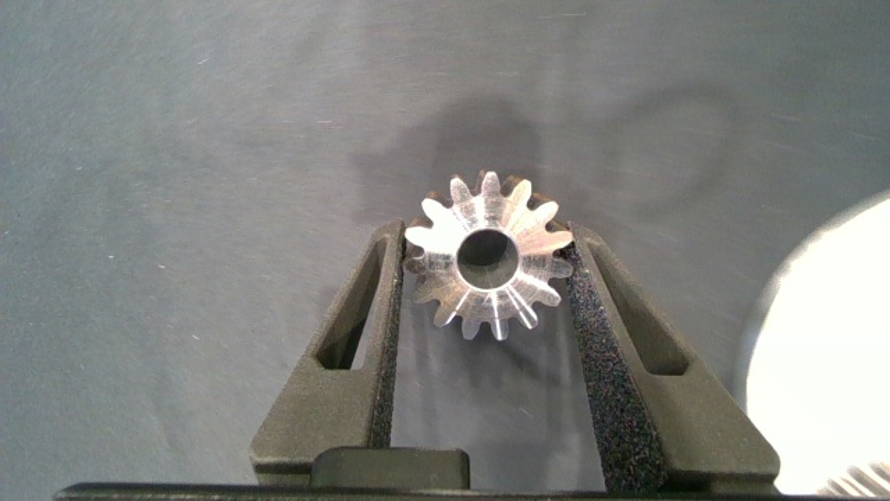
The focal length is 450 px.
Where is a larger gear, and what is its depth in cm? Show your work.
Position in the image: (483, 270)
Opposite edges: (488, 173), (488, 323)
Size in the image = 323 - 173 = 150 px
Real size ~ 3.8 cm
Distance from the camera = focal length * real size / size in the image = 450 * 3.8 / 150 = 11.4 cm
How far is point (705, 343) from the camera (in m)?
0.164
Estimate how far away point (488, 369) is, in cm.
16.7
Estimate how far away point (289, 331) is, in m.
0.164
